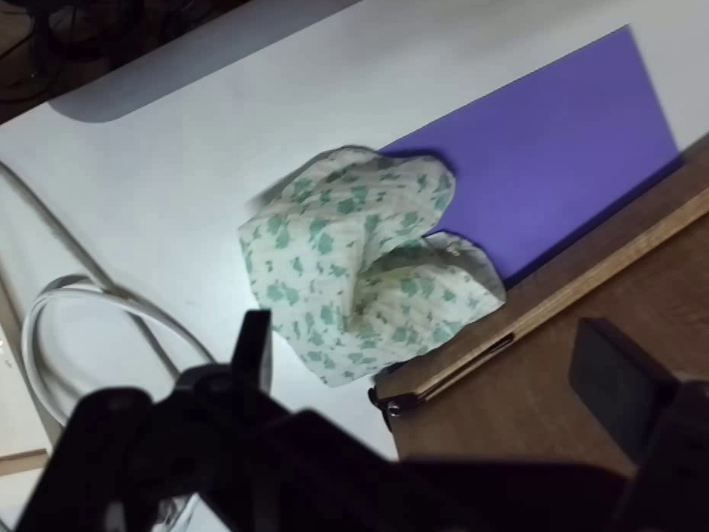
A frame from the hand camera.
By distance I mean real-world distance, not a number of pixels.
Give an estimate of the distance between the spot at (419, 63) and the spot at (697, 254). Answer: 0.219 m
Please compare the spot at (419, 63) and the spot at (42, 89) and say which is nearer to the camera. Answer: The spot at (419, 63)
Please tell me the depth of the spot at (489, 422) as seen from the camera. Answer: 0.381 m
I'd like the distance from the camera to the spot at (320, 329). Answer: 0.393 m
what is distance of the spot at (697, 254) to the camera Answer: 0.363 m
